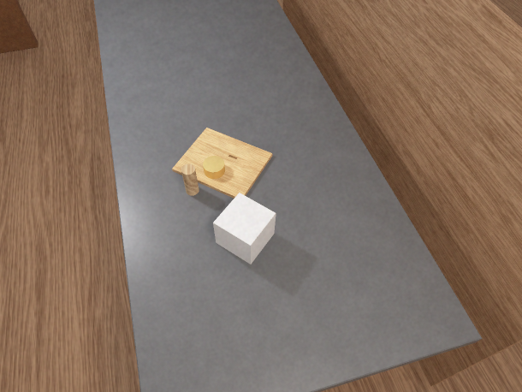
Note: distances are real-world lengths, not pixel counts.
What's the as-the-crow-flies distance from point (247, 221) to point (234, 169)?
Approx. 20.6 cm
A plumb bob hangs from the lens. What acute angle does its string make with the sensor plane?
Approx. 54 degrees
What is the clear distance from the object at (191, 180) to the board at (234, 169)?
Approx. 1.1 cm
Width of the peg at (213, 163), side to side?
Approx. 5.0 cm
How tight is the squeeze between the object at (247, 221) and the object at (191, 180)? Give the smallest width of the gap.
Approx. 11.3 cm
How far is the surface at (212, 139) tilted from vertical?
Approx. 90 degrees
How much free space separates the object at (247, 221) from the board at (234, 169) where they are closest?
Approx. 3.3 cm
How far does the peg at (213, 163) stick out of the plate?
Approx. 2.5 cm
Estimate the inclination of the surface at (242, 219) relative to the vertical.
Approx. 90 degrees
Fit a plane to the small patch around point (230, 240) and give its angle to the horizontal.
Approx. 90 degrees
